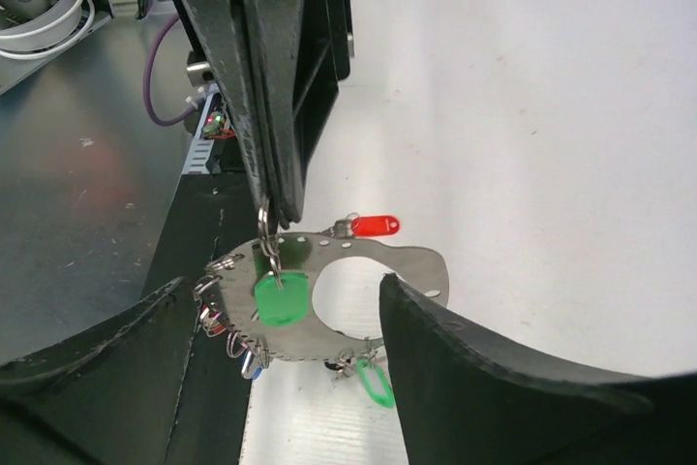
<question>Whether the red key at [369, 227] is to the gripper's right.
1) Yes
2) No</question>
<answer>1) Yes</answer>
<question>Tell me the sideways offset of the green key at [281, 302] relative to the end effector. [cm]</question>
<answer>0.2 centimetres to the left</answer>
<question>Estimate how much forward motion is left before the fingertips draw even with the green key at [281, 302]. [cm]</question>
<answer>0.6 centimetres</answer>
